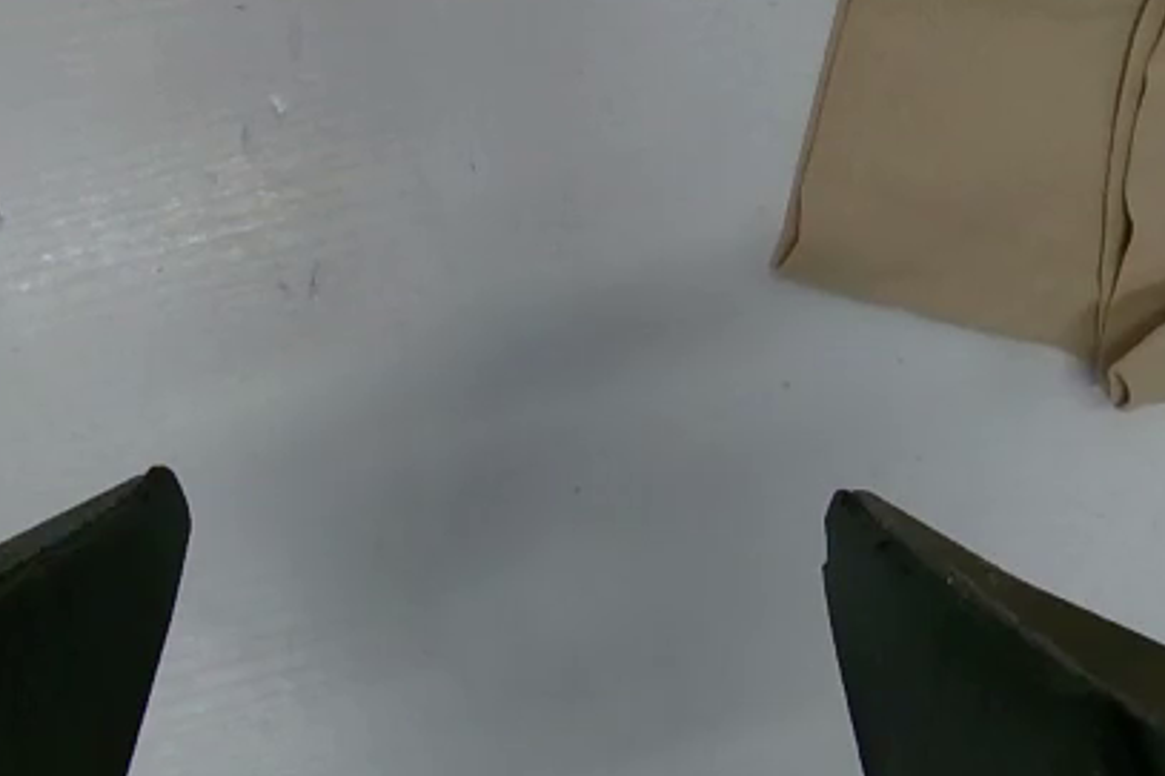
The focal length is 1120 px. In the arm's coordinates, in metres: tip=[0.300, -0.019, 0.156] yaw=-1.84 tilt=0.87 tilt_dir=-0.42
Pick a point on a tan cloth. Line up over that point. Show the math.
Tan cloth: at (1137, 124)
Going straight down, the gripper lands at: (429, 428)
Error right in the picture ≈ 0.200 m
Error up in the picture ≈ 0.087 m
Picture right, in the arm's axes = (cos(yaw), sin(yaw)) = (cos(-1.84), sin(-1.84)) = (-0.266, -0.964)
Picture up, in the arm's axes = (-sin(yaw), cos(yaw)) = (0.964, -0.266)
Move = error right * picture right + error up * picture up = 0.200 * (-0.266, -0.964) + 0.087 * (0.964, -0.266) = (0.031, -0.216) m
New position = tip + move = (0.300, -0.019) + (0.031, -0.216) = (0.331, -0.235) m
Length of the move = sqrt(0.031^2 + (-0.216)^2) = 0.218 m
Already lined up (within 0.02 m)? 0.218 >= 0.02, so no
